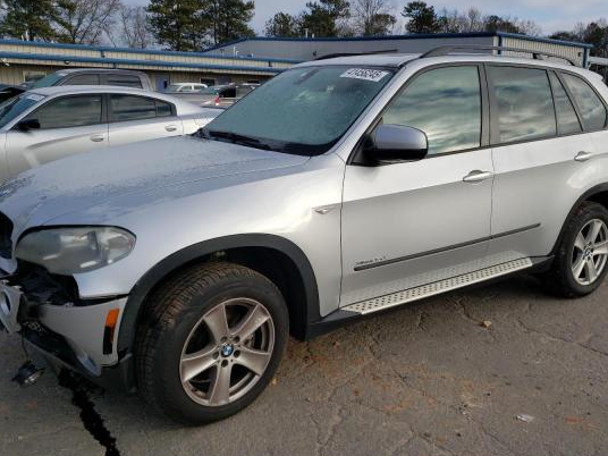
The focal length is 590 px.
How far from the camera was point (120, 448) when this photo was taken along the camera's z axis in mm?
2730

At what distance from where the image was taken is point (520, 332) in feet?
12.8

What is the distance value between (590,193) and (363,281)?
213cm

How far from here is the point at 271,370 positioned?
300 cm

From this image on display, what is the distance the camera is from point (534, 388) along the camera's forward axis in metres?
3.20

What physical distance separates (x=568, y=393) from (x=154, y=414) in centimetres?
219

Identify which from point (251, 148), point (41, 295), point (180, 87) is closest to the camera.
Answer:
point (41, 295)

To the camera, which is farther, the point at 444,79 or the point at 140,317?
the point at 444,79

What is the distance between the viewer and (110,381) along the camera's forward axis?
2590 millimetres

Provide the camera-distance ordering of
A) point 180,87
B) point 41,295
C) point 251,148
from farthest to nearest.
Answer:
point 180,87 > point 251,148 > point 41,295

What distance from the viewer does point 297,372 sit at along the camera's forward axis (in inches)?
134

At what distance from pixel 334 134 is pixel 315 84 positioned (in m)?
0.70

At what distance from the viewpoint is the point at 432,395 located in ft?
10.3

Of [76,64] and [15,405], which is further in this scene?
[76,64]

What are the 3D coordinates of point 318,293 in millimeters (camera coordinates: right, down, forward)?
(73, 334, 3015)

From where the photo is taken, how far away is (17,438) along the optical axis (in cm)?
280

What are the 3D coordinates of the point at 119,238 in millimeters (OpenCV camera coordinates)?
(-777, 46, 2524)

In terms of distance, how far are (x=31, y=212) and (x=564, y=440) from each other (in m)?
2.72

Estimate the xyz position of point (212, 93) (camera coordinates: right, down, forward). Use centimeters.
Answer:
(-301, -445, 1967)

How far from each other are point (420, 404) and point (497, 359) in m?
0.76

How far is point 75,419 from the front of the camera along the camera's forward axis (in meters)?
2.95

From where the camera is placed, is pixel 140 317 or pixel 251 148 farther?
pixel 251 148

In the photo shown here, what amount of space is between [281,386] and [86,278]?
128cm
